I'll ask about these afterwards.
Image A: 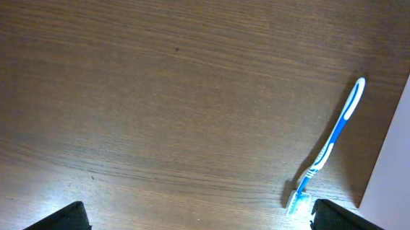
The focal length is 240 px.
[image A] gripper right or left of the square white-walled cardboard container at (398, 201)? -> left
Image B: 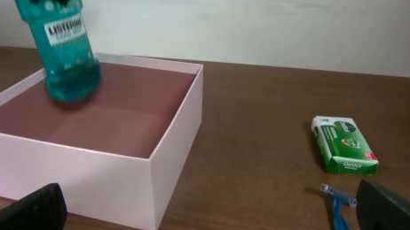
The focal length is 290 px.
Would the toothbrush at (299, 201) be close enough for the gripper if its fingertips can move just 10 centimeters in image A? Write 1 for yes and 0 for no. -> 0
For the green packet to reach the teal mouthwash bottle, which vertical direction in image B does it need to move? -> up
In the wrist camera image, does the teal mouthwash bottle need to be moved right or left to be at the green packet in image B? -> right
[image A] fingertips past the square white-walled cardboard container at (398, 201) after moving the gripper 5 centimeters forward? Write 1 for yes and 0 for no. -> 0
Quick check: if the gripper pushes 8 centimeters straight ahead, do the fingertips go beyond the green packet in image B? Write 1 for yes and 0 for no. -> 0
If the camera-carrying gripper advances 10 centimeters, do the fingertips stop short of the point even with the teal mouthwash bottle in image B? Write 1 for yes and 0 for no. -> 1
